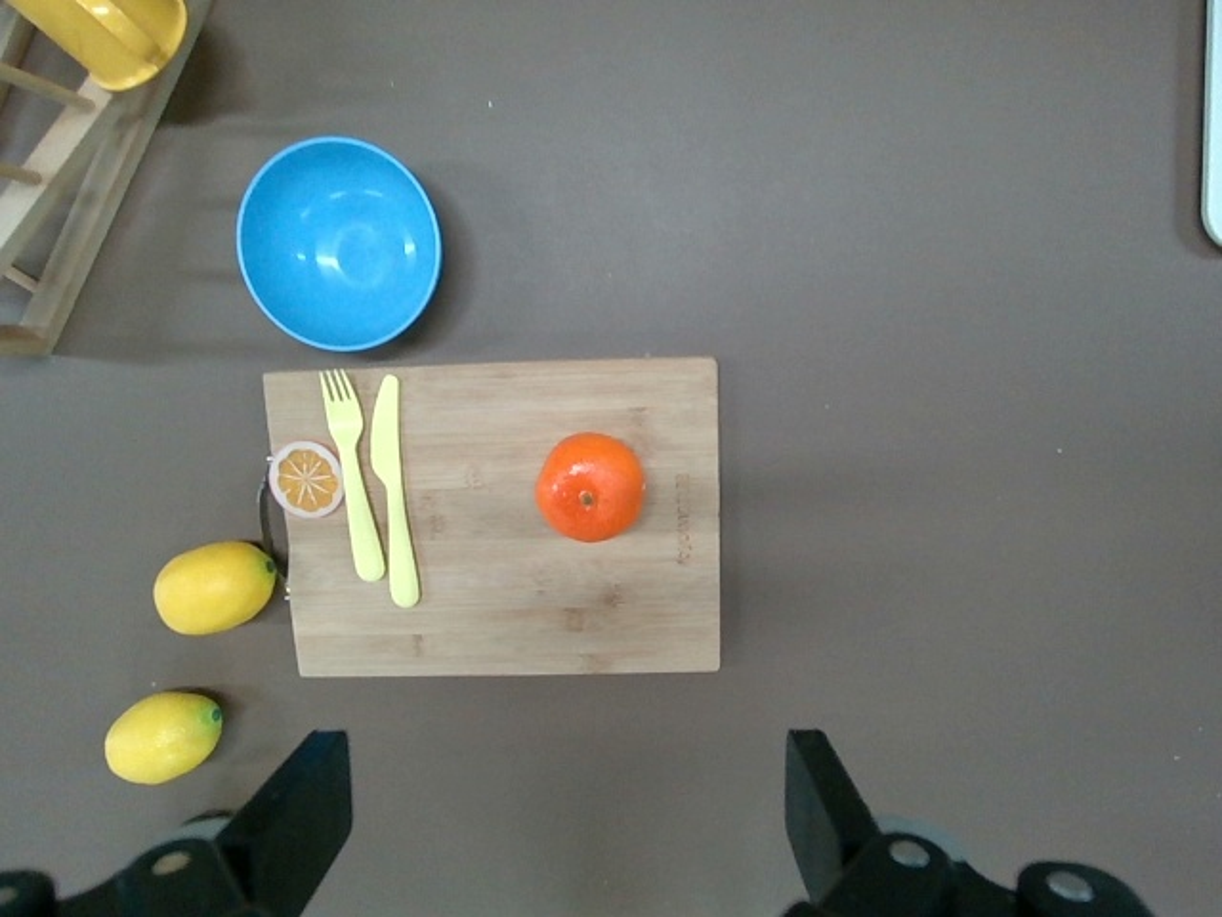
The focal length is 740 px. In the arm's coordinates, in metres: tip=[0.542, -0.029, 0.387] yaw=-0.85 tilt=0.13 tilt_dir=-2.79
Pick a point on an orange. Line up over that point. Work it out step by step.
Orange: at (592, 478)
Spot straight below the gripper: (625, 454)
Offset right in the picture ≈ -0.021 m
Offset up in the picture ≈ -0.012 m
Picture right, in the arm's axes = (cos(yaw), sin(yaw)) = (cos(-0.85), sin(-0.85)) = (0.660, -0.751)
Picture up, in the arm's axes = (-sin(yaw), cos(yaw)) = (0.751, 0.660)
Move = offset right × picture right + offset up × picture up = -0.021 × (0.660, -0.751) + (-0.012) × (0.751, 0.660) = (-0.023, 0.008) m
Goal = tip + move = (0.542, -0.029) + (-0.023, 0.008) = (0.519, -0.021) m
Length of the move = √((-0.023)² + 0.008²) = 0.024 m
Already lined up (within 0.02 m)? 0.024 ≥ 0.02, so no
